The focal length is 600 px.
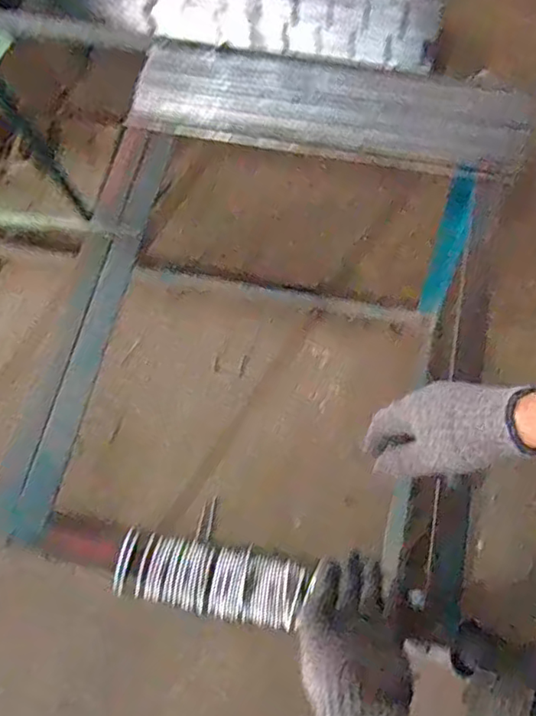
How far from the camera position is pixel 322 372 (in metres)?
1.605

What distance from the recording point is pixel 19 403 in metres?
1.719

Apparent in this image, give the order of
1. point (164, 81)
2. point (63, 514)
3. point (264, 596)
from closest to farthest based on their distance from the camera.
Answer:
point (264, 596) → point (164, 81) → point (63, 514)

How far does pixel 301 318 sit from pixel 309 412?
9.98 inches

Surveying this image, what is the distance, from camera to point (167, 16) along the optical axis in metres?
1.859

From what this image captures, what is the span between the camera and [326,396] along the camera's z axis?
1.611 meters

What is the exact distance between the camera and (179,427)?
1.599m

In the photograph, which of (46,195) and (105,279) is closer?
(105,279)

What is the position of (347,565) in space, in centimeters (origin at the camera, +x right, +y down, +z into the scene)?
(8.2, 20.7, 59.4)

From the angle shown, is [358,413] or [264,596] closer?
[264,596]

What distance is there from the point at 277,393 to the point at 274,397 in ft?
0.049

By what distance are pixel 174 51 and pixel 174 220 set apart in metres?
0.850

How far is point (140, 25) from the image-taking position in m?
1.893

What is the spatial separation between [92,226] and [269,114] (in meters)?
1.012

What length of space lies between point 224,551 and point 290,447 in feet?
3.267

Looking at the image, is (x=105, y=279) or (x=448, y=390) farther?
(x=105, y=279)

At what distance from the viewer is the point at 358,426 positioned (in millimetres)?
1599

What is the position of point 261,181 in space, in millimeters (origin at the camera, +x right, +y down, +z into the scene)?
(-12, -486, 1645)

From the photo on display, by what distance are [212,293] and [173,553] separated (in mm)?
1045

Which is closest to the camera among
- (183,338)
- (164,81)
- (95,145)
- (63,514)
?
(164,81)

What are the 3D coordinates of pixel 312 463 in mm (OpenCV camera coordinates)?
(126, 284, 1607)

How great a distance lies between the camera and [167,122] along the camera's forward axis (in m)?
0.831

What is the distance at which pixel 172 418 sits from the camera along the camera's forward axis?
1598 millimetres
